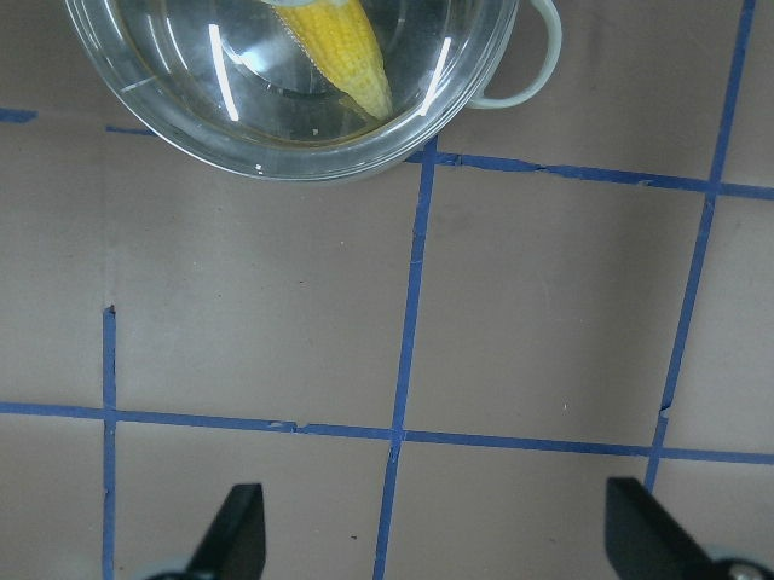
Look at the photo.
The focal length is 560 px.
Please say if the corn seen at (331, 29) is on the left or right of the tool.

left

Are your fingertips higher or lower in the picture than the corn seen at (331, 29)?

lower

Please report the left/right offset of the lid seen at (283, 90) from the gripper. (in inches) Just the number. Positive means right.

-3.5

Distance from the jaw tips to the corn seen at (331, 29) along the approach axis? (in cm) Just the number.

19.3

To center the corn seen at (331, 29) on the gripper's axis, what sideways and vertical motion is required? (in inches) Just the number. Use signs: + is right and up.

(-1.9, 7.8)

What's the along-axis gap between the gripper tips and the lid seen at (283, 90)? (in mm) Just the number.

259

